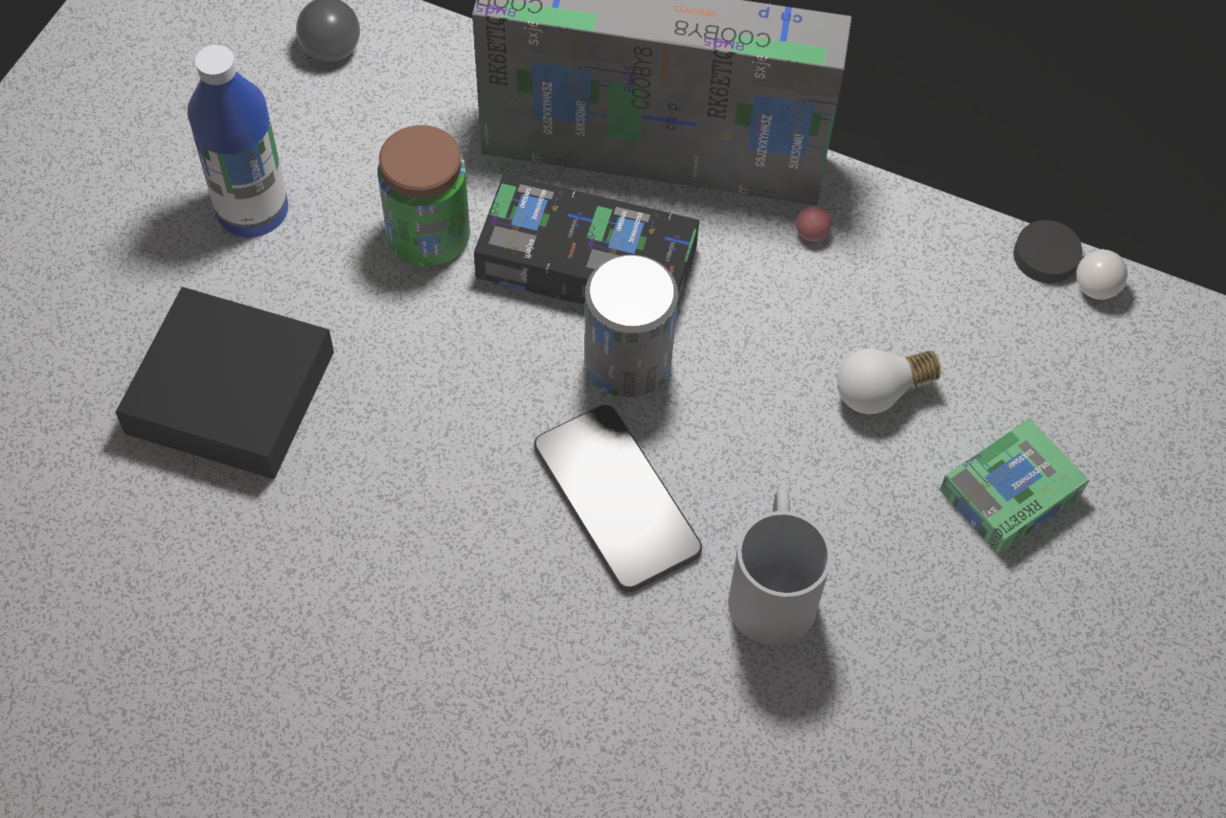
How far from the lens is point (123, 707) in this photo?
138.5cm

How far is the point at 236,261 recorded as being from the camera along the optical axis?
1.588 m

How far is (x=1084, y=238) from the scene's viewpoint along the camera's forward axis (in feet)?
8.656

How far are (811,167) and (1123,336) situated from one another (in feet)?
0.998

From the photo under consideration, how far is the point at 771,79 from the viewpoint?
1497mm

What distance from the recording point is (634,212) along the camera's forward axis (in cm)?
157.2

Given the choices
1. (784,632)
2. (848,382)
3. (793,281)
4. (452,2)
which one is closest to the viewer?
(784,632)

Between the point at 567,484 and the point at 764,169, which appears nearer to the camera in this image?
the point at 567,484

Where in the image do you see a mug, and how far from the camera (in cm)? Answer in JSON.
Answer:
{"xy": [779, 566], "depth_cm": 145.1}

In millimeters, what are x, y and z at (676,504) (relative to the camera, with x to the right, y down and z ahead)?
(51, 77, 1473)

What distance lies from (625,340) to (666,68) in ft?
0.777

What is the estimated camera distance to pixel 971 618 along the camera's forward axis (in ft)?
4.713

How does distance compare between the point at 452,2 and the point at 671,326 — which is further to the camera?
the point at 452,2

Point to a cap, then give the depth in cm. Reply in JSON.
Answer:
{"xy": [1047, 251], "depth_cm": 159.4}

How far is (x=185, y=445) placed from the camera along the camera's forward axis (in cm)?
148.2

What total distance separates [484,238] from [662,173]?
0.600ft

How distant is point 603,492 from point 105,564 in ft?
1.307

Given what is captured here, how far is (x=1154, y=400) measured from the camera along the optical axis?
1539 millimetres

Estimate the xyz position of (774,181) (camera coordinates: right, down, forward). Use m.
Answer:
(0.142, -0.201, 1.612)
